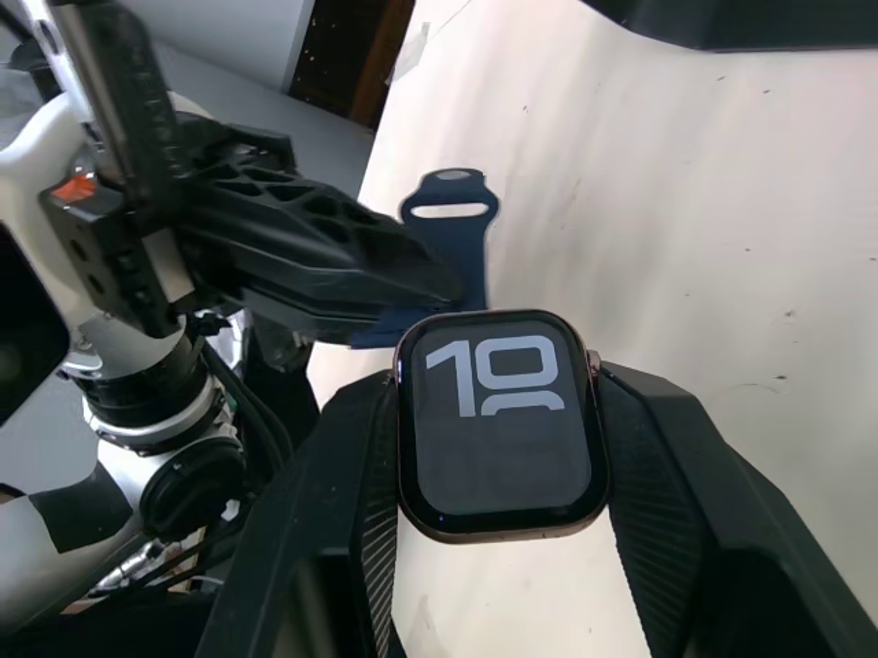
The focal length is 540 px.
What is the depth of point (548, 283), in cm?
22.9
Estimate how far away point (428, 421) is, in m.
0.089
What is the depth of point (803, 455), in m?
0.115
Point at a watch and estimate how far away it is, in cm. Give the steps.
Position in the image: (500, 420)
Endpoints: (491, 312), (508, 539)
Size in the image = sqrt((508 - 491)**2 + (539 - 312)**2) = 228 px
True size ~ 3.8 cm
Depth = focal length * true size / size in the image = 540 * 3.8 / 228 = 9.0 cm
